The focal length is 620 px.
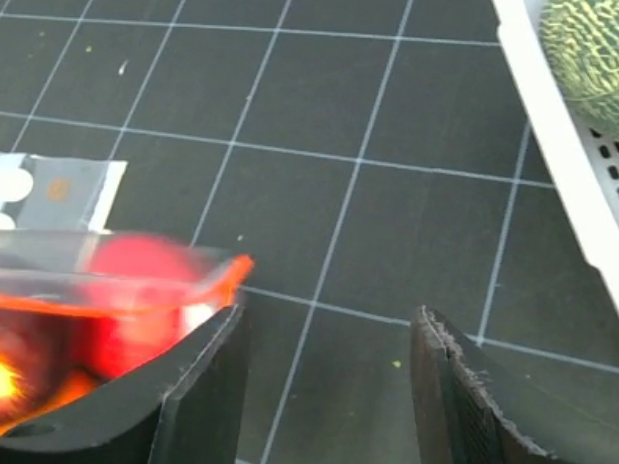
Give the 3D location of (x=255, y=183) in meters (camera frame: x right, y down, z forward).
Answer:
(-0.039, -0.035, 0.455)

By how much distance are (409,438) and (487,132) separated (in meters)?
0.21

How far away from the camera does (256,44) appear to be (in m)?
0.51

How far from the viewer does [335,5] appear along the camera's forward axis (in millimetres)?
501

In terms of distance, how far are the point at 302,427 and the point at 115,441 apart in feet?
1.04

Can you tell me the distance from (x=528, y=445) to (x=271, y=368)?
1.101ft

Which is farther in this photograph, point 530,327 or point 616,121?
point 530,327

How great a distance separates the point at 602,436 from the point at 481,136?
0.36 m

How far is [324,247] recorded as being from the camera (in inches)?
16.37

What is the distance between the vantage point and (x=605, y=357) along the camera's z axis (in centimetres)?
33.5

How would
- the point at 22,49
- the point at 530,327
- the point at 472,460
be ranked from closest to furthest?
the point at 472,460 → the point at 530,327 → the point at 22,49

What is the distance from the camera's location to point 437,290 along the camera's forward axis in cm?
38.0

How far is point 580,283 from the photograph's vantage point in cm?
35.5

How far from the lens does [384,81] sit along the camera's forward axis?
0.46 metres

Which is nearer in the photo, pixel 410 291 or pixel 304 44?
pixel 410 291

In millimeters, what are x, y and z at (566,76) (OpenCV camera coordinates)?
(128, -78, 303)

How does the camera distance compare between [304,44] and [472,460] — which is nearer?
[472,460]

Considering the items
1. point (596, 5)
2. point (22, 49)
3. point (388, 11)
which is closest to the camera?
point (596, 5)

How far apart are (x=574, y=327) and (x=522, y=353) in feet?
0.11

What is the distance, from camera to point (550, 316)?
1.158ft

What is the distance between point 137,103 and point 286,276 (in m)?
0.22

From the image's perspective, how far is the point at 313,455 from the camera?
0.36 metres

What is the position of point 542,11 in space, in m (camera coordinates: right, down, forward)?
(0.122, -0.115, 0.319)
